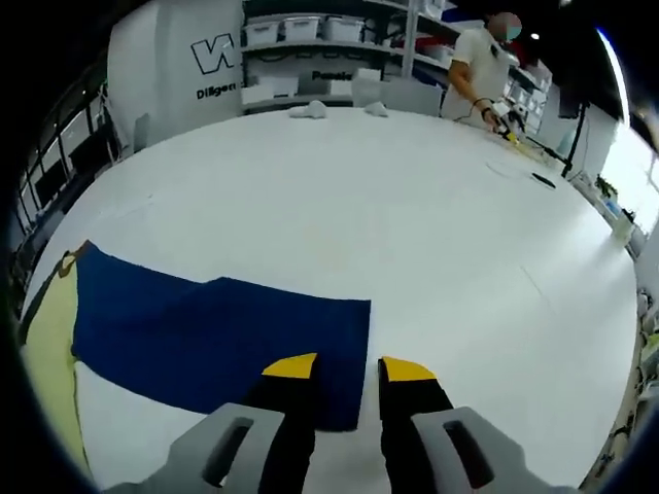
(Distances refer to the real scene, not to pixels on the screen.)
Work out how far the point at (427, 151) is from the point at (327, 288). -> about 38.7 centimeters
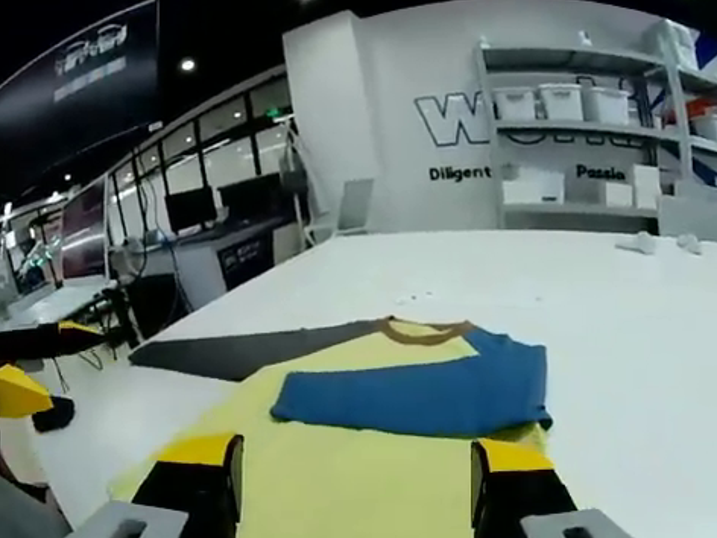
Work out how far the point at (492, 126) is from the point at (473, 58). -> about 96.8 centimeters
